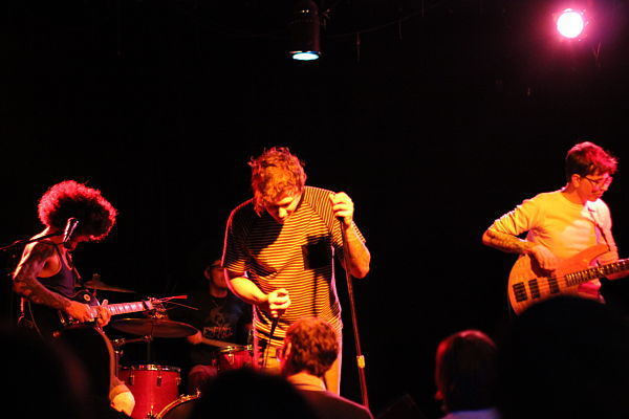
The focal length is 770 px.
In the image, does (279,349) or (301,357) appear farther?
(279,349)

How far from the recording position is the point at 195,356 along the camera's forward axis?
8.60 metres

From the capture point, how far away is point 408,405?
11.1 feet

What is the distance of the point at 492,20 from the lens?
26.0 ft

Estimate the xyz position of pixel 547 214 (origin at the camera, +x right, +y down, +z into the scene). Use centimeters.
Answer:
(185, 4, 612)

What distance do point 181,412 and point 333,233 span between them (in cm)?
222

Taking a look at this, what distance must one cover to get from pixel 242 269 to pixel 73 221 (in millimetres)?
1650

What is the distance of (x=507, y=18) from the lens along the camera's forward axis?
25.8 ft

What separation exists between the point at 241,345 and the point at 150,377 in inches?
64.8

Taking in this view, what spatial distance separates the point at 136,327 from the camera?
763cm

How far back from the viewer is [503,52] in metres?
7.91

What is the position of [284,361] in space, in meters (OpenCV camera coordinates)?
(-0.15, 0.76, 3.84)

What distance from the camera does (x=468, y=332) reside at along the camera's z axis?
3021 millimetres

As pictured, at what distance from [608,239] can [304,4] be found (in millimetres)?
3315

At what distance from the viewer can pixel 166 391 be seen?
7523 millimetres

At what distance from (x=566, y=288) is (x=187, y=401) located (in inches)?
123

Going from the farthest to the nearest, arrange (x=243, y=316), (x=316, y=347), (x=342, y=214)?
1. (x=243, y=316)
2. (x=342, y=214)
3. (x=316, y=347)

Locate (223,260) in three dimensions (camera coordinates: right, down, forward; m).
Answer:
(-0.60, 0.34, 5.10)

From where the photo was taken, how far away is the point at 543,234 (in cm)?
616

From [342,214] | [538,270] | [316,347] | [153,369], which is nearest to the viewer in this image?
[316,347]

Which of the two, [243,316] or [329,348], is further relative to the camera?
[243,316]

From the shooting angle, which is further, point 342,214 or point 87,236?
point 87,236

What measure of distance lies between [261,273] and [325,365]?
1.33m
